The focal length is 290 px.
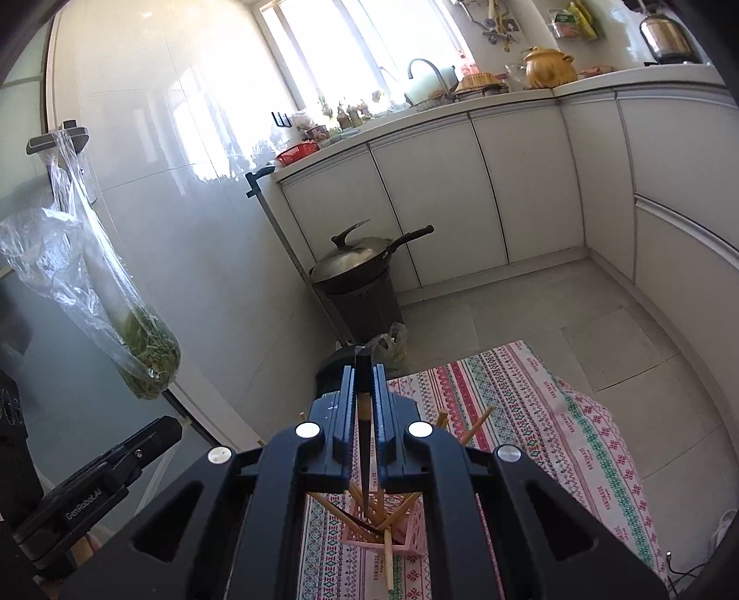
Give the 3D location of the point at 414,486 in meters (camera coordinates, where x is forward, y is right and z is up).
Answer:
(0.065, 0.014, -0.049)

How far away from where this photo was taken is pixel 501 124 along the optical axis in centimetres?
81.9

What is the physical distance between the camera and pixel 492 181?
3.106 feet

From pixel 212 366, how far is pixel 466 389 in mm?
559

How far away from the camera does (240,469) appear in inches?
2.59

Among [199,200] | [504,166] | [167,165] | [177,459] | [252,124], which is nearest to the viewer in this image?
[177,459]

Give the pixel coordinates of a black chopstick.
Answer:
(364, 453)

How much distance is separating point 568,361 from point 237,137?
4.505 ft

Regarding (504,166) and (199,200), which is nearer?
(199,200)

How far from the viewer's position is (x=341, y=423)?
85mm

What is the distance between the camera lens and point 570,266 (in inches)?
41.12

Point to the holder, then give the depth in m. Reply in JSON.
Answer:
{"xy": [407, 540], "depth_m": 0.213}

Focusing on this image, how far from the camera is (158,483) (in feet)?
0.914

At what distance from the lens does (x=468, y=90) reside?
914 millimetres

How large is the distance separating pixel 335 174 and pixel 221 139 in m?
0.467

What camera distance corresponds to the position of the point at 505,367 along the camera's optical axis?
473 millimetres

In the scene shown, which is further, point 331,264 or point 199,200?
point 331,264

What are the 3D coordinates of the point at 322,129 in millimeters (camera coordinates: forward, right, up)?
(1437, -251, 1036)

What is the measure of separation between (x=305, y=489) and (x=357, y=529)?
0.273m
